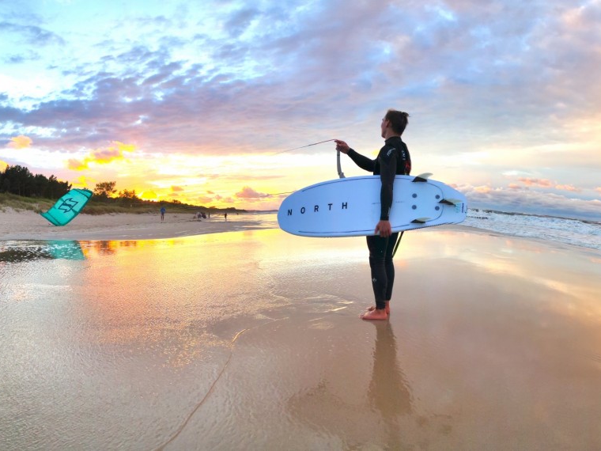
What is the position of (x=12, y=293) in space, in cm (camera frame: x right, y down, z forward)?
(-313, 74, 376)

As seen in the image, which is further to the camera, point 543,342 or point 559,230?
point 559,230

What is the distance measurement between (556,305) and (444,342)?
6.14ft

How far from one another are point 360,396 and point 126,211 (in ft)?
148

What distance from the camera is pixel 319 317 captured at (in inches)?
122

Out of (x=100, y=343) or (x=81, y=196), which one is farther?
(x=81, y=196)

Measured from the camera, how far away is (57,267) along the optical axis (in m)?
5.25

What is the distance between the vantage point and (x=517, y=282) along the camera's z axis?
4450mm

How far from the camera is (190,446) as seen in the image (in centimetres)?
147

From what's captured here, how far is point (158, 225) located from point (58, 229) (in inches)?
219

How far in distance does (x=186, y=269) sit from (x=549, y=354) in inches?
180

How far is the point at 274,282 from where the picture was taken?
443 cm

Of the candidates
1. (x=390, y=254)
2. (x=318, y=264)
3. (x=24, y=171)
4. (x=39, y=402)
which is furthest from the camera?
(x=24, y=171)

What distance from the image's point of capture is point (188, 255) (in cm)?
674

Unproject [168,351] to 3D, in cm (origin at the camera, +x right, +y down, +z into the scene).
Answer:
(-91, 87, 238)

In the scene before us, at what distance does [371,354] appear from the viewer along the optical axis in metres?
2.37

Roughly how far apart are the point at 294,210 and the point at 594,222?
28325 millimetres

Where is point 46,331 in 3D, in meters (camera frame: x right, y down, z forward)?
(-1.99, 0.84, 2.72)

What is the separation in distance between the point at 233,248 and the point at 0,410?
6.30 metres

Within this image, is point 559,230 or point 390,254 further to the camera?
point 559,230

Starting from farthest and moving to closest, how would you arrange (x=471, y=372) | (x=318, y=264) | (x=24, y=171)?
(x=24, y=171)
(x=318, y=264)
(x=471, y=372)

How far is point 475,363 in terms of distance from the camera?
2216 millimetres

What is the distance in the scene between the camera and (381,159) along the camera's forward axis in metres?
3.12
